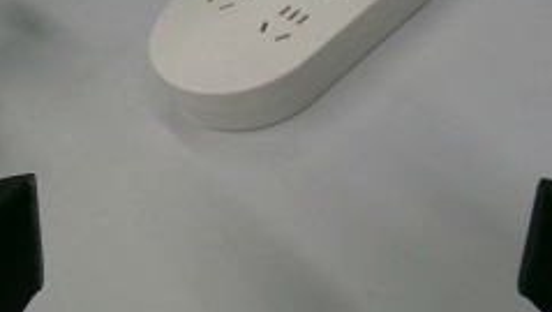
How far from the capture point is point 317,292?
0.20 m

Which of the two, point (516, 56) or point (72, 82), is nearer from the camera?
point (516, 56)

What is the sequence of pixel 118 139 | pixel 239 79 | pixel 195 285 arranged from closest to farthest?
pixel 195 285, pixel 239 79, pixel 118 139

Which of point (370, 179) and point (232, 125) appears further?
point (232, 125)

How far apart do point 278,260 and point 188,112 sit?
0.334 feet

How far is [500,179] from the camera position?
214 millimetres

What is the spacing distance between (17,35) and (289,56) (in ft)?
0.75

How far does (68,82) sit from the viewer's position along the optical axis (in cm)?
30.6

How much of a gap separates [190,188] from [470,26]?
0.535 ft

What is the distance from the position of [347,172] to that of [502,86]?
0.268ft

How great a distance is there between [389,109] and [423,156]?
0.03 meters

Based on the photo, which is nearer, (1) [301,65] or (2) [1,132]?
(1) [301,65]

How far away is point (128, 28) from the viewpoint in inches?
12.79

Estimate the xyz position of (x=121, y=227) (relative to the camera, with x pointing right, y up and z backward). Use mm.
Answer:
(-75, -35, -238)

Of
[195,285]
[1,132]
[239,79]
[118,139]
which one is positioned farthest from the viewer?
[1,132]

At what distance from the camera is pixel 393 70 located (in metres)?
0.26

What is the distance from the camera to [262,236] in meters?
0.22

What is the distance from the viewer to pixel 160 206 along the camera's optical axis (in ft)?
0.79

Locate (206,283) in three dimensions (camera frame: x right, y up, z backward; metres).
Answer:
(-0.030, -0.054, -0.213)

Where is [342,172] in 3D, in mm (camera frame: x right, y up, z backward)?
(29, -7, -230)

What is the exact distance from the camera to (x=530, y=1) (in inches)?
10.45

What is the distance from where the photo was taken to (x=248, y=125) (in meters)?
0.25

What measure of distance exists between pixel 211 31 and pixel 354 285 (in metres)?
0.14
